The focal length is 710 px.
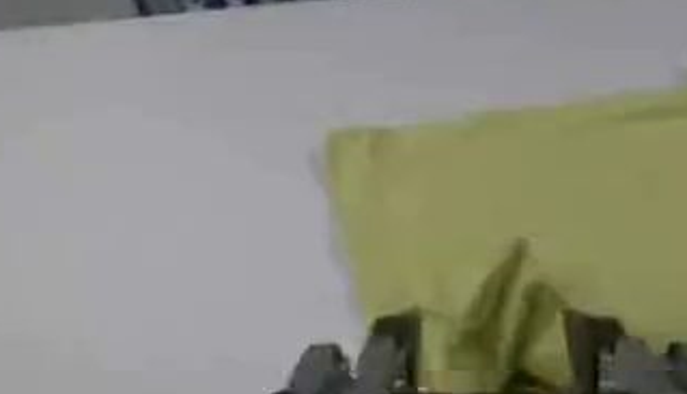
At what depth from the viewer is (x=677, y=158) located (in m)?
0.405

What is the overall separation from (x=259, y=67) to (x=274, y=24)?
0.096 meters

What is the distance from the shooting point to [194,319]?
0.354 m

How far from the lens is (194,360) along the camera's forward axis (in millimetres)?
331

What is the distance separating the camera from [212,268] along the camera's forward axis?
0.386m

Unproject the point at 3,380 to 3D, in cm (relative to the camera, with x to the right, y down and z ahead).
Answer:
(-14.6, 7.9, 33.9)

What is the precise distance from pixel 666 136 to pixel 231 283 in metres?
0.277

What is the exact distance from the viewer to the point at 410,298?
339 mm

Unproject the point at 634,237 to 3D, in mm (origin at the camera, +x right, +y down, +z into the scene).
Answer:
(151, 22, 353)

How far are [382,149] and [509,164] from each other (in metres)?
0.081

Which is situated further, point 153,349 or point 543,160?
point 543,160

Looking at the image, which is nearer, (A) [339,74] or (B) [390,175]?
(B) [390,175]

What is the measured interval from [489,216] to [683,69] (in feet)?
0.799

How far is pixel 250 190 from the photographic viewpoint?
0.444m

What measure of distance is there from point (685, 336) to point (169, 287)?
0.816 feet

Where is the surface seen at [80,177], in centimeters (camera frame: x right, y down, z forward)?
(-16.5, -1.3, 48.4)

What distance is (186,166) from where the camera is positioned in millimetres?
478

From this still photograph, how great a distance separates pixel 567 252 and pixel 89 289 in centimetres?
24.2

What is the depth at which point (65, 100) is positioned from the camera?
0.588m

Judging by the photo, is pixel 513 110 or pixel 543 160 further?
pixel 513 110

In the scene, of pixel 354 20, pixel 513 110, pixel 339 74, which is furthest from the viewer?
pixel 354 20

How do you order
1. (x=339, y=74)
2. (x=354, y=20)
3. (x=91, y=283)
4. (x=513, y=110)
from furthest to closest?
(x=354, y=20) → (x=339, y=74) → (x=513, y=110) → (x=91, y=283)

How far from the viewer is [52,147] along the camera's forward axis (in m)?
0.524
